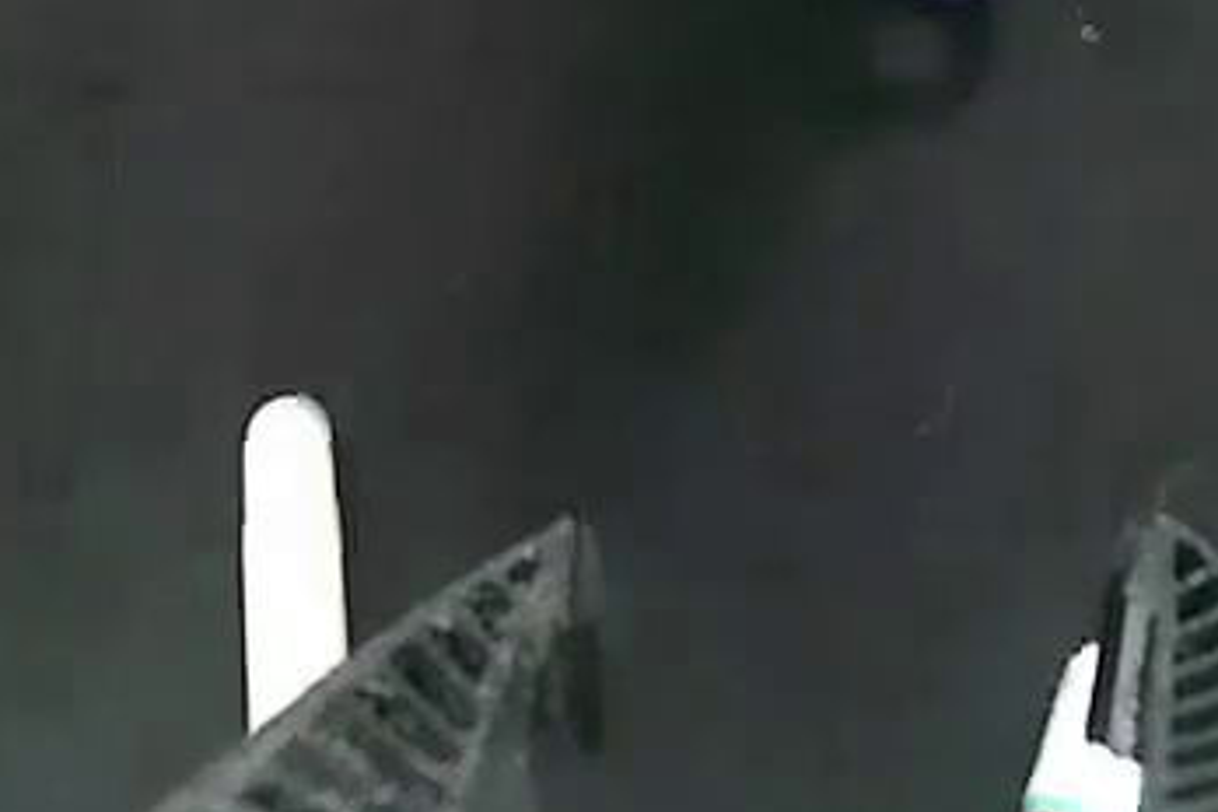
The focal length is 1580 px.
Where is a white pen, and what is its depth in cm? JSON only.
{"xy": [288, 537], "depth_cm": 21.3}
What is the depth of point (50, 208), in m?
0.240
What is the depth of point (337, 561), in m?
0.218
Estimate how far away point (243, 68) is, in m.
0.255
